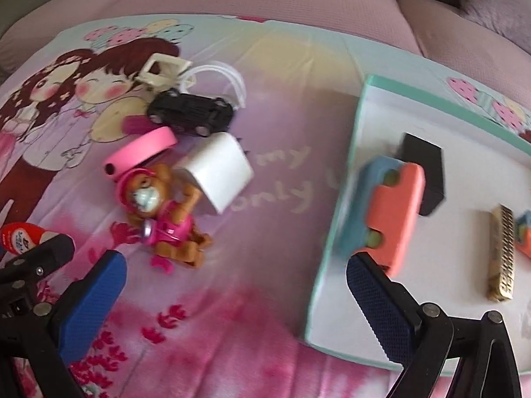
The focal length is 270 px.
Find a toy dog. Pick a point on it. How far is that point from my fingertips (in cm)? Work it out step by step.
Where the fingertips would meet: at (236, 248), depth ≈ 12.9 cm
Toy dog: at (143, 190), depth ≈ 16.5 cm
Forward = object depth - fingertip depth = 16.5 - 12.9 = 3.6 cm
Right of the fingertips ≈ -5.9 cm
Down from the fingertips ≈ -2.6 cm
Straight-line distance = sqrt(forward^2 + right^2 + down^2) = sqrt(3.6^2 + (-5.9)^2 + (-2.6)^2) = 7.4 cm
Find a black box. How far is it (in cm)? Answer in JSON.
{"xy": [416, 151], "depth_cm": 16.6}
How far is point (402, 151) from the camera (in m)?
0.168
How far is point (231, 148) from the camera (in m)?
0.181
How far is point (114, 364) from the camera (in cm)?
12.7
